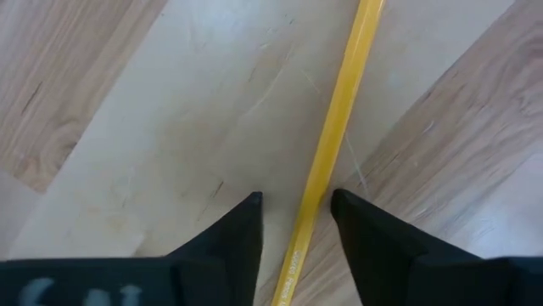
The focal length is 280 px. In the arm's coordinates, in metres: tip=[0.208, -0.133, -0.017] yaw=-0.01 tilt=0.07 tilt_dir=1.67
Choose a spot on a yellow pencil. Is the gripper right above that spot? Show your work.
Yellow pencil: pixel (333, 140)
Going straight down, the gripper lands at: (299, 203)
Offset right in the image ≈ 0.012 m
Offset up in the image ≈ 0.026 m
Image right, in the arm's axes = (cos(yaw), sin(yaw)) = (cos(-0.01), sin(-0.01)) = (1.000, -0.010)
Image up, in the arm's axes = (-sin(yaw), cos(yaw)) = (0.010, 1.000)
Move = offset right × image right + offset up × image up = 0.012 × (1.000, -0.010) + 0.026 × (0.010, 1.000) = (0.012, 0.026) m
Goal = tip + move = (0.208, -0.133) + (0.012, 0.026) = (0.220, -0.107) m
Length of the move = √(0.012² + 0.026²) = 0.029 m
Lined up (within 0.02 m)? 0.029 ≥ 0.02, so no
